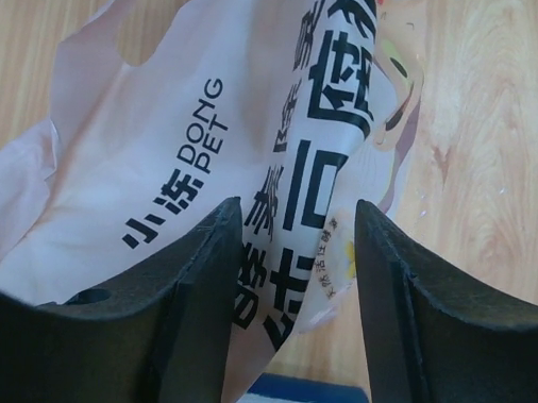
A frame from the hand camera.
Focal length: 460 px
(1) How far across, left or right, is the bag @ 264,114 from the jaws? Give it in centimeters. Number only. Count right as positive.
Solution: -1.2
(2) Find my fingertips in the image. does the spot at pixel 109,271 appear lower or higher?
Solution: lower
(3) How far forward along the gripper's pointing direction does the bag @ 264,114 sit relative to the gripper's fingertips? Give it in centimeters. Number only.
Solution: 3.6
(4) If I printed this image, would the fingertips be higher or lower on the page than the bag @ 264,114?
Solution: lower
